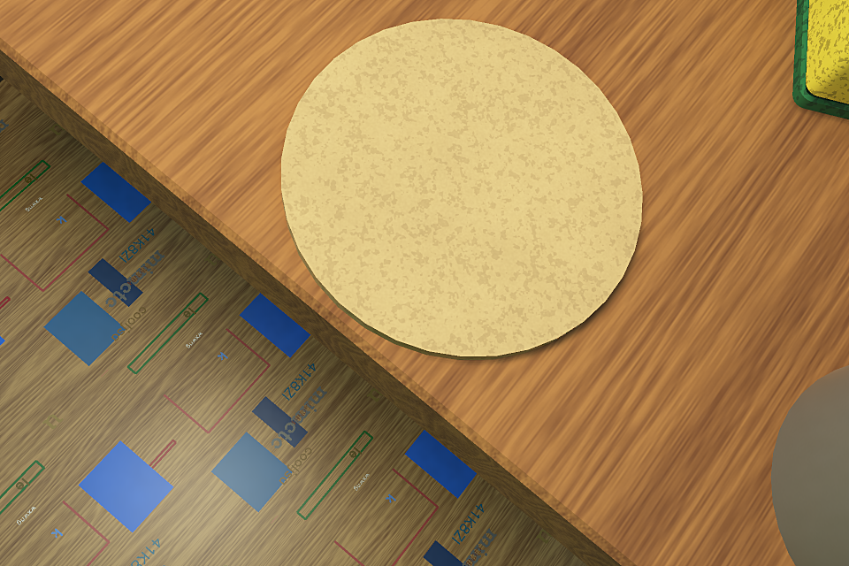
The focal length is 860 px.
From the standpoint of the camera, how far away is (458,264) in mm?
217

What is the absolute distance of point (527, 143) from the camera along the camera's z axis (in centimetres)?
23.1

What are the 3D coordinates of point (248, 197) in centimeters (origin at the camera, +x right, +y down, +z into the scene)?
(-4.5, -2.2, 21.9)

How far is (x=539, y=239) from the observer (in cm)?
22.3

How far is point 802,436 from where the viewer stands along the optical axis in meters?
0.208

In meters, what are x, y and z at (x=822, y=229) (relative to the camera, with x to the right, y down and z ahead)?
(0.112, -0.015, 0.241)

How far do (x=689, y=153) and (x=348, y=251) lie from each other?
10.2 cm

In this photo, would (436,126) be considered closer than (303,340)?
Yes

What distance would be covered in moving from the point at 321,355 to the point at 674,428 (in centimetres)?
74.6

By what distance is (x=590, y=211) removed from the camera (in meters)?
0.227

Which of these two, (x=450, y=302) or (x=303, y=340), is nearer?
(x=450, y=302)

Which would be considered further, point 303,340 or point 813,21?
point 303,340

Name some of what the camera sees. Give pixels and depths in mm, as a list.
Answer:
- coaster (461, 189): 224 mm

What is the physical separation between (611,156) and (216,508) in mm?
743

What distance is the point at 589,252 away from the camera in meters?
0.224

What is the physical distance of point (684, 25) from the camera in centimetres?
25.5

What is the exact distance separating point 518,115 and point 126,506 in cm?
76.0

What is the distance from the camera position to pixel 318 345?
0.943 meters
